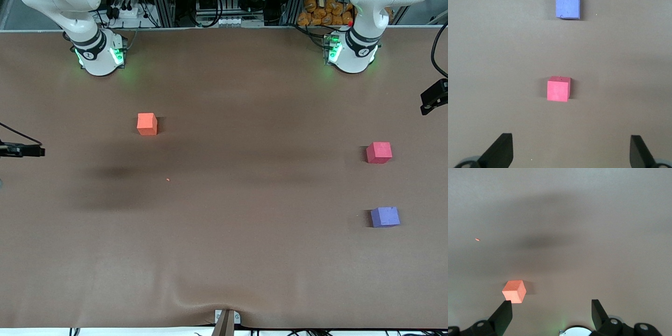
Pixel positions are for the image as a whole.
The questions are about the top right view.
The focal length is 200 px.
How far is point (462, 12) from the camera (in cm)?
60.0
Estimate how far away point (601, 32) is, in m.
0.595
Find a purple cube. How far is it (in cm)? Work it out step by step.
Location: (567, 7)
Edges: (555, 6), (580, 7)
Apparent span = √((580 − 555)² + (7 − 6)²) = 25 px
Actual span ≈ 6.7 cm
Distance from the camera = focal length × actual span / apparent span = 200 × 6.7 / 25 = 53.6 cm
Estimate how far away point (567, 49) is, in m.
0.609
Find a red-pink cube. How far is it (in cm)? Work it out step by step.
Location: (558, 89)
Edges: (557, 101), (559, 76)
Apparent span = √((559 − 557)² + (101 − 76)²) = 25 px
Actual span ≈ 7.7 cm
Distance from the camera = focal length × actual span / apparent span = 200 × 7.7 / 25 = 61.6 cm
